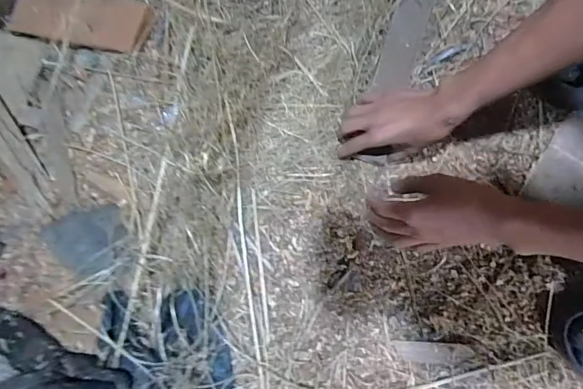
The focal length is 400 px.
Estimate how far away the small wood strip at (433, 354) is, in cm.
49.7
